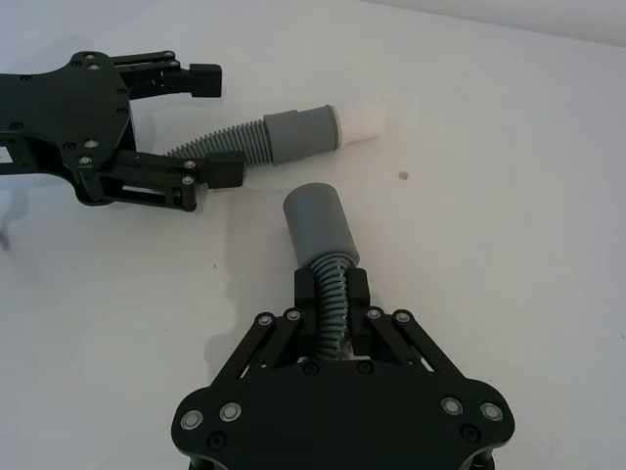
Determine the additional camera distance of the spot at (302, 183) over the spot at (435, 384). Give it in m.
0.091 m
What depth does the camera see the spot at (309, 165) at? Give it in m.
0.202 m
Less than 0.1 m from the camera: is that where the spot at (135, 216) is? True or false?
false
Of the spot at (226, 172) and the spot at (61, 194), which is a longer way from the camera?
the spot at (61, 194)
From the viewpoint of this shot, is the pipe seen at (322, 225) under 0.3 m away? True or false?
true
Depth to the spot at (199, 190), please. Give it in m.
0.196 m
